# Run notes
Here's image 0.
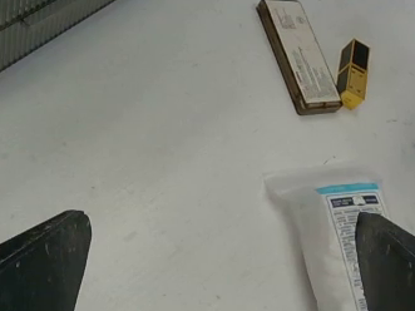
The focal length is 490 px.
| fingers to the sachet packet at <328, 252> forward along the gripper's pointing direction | 110 millimeters |
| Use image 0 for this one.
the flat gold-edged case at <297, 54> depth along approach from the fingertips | 315 millimeters |
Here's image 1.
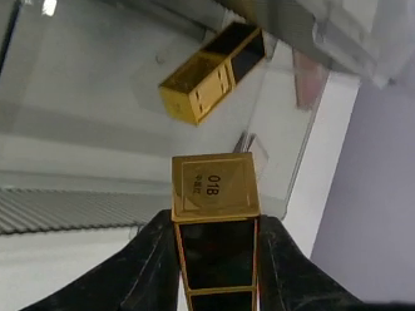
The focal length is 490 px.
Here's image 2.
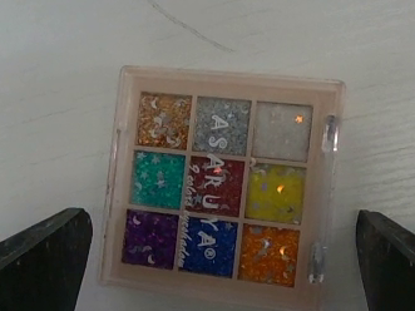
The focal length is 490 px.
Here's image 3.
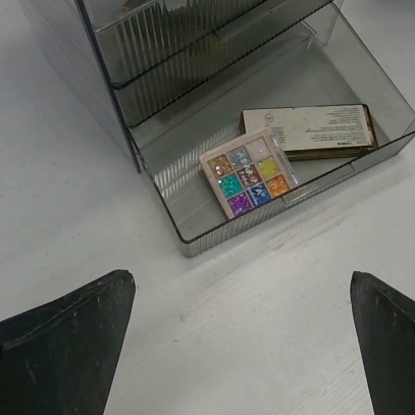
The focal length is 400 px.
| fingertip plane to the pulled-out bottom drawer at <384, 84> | 272 millimeters |
